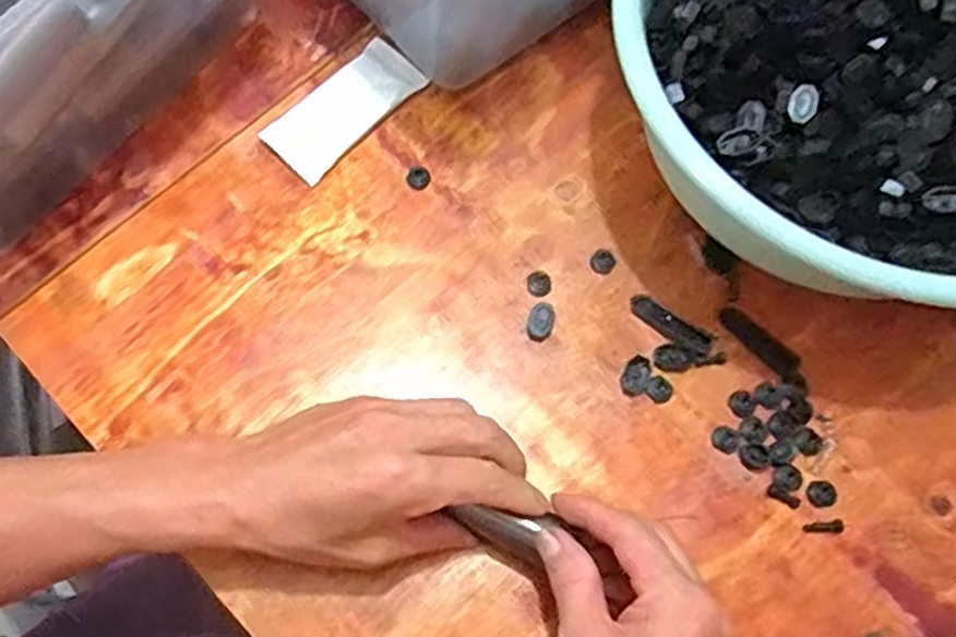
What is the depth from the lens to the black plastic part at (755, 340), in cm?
44.6
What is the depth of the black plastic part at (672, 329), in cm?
44.8
